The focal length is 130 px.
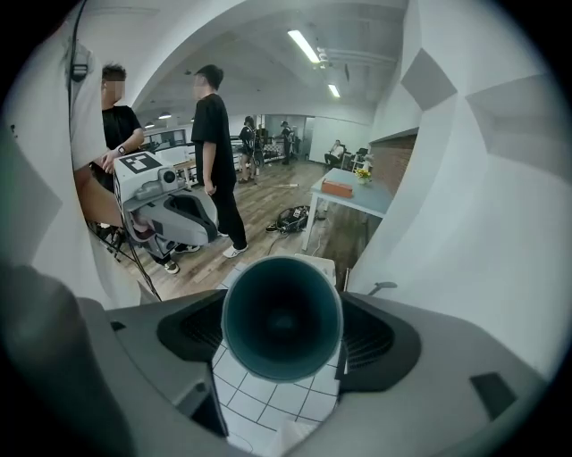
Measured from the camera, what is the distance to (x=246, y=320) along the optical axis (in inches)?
3.38

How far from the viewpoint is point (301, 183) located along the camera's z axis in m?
3.431

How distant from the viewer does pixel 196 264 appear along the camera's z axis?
1242mm

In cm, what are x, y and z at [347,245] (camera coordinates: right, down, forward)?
(85.9, 27.3, 172.8)

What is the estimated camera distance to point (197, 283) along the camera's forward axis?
1085mm

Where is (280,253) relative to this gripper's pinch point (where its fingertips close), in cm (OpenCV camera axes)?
(-4.4, 27.5, 144.3)

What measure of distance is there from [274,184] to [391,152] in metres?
2.496

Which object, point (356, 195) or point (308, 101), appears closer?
point (356, 195)

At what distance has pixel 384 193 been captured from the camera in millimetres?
1295

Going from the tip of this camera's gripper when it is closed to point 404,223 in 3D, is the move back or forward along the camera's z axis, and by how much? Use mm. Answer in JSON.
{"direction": "forward", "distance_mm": 415}

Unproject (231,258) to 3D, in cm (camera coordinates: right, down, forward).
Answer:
(-57.7, 36.6, 139.3)

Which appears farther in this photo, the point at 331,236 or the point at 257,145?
the point at 257,145

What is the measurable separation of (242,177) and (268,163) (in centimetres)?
197.7

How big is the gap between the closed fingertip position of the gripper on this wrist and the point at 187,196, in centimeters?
16.6

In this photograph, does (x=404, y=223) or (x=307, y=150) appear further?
(x=307, y=150)

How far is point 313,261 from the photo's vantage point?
3.906 feet

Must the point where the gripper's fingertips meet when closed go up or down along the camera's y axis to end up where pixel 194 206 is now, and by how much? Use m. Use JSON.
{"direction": "up", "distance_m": 0.078}

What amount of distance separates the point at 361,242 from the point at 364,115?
534.6 centimetres

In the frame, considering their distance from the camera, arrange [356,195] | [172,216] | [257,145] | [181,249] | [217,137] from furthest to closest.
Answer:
1. [257,145]
2. [181,249]
3. [356,195]
4. [217,137]
5. [172,216]

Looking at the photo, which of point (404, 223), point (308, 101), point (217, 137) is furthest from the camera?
point (308, 101)

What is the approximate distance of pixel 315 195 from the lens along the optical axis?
3.723 feet

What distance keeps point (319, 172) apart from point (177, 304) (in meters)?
5.048

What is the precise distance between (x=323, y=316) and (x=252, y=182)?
3387 millimetres

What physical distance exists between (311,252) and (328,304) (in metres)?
1.578

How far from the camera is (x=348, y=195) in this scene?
100.5cm

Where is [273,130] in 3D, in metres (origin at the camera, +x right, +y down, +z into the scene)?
(-0.427, -3.828, 4.763)

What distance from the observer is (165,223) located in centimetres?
11.6
